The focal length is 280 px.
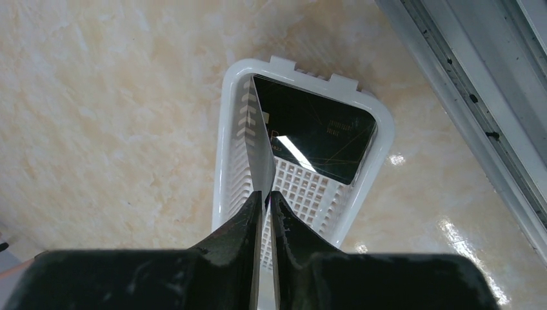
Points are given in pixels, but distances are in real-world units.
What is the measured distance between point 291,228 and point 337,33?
0.435 feet

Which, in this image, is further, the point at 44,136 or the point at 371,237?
the point at 44,136

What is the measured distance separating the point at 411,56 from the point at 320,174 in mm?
96

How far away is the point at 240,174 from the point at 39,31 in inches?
9.85

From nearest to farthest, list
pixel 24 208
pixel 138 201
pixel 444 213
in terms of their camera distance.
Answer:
pixel 444 213 < pixel 138 201 < pixel 24 208

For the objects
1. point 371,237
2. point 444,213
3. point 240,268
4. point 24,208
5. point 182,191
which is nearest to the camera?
point 240,268

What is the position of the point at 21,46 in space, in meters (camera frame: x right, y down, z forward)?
(-0.273, -0.119, 0.299)

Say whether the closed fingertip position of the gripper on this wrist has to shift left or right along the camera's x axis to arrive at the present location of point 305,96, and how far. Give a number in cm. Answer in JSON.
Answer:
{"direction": "right", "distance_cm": 2.4}

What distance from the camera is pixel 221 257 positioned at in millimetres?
67

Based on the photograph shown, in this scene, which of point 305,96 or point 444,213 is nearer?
point 305,96

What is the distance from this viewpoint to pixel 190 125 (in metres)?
0.262

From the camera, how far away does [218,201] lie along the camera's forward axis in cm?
23.5

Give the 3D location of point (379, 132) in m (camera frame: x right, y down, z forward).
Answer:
(0.058, -0.013, 0.153)

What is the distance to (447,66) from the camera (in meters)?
0.177

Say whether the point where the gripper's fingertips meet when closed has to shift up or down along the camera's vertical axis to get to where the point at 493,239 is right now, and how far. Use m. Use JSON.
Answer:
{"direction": "down", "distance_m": 0.040}

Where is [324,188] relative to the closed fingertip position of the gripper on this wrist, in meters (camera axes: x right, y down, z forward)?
(0.047, 0.006, 0.088)

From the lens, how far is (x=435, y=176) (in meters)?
0.195

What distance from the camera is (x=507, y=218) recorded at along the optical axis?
0.625 feet

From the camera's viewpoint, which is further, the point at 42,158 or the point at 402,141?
the point at 42,158

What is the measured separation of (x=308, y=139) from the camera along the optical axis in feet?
0.637

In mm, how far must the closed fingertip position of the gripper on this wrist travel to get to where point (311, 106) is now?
68

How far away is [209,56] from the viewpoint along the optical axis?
216 mm

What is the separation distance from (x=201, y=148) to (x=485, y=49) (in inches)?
9.36

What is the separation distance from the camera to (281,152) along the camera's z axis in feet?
0.690

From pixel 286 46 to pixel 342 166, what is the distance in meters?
0.091

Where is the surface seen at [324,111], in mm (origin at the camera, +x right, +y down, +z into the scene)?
(33, -29, 179)

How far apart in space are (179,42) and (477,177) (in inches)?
9.34
